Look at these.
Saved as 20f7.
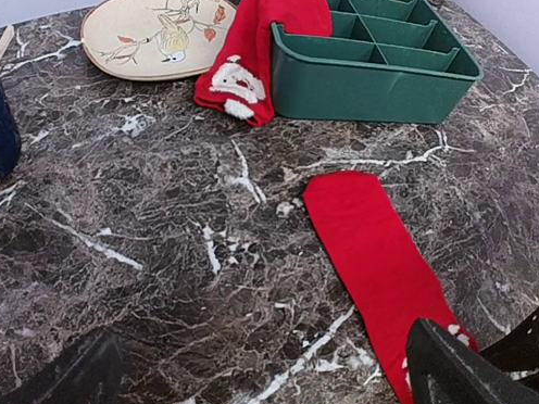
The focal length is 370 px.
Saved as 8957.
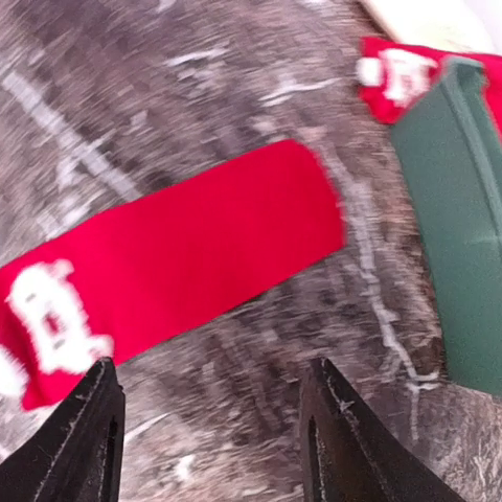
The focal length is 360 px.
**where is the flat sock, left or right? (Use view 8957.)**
left

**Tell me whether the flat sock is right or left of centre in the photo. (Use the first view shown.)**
right

